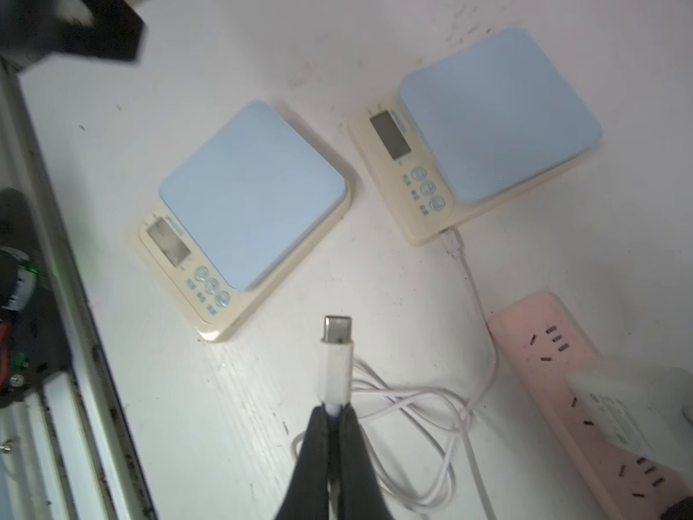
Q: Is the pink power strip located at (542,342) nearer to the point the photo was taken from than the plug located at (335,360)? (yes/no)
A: No.
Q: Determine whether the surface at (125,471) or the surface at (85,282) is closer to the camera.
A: surface at (125,471)
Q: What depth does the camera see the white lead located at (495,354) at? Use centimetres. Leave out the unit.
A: 23.4
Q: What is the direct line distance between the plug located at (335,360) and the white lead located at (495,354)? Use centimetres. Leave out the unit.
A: 19.0
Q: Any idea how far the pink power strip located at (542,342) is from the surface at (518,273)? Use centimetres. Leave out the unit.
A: 5.9
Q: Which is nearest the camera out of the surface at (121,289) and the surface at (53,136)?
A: surface at (121,289)
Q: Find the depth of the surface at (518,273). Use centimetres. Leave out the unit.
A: 25.0
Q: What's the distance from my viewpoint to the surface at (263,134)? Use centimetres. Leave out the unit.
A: 25.6
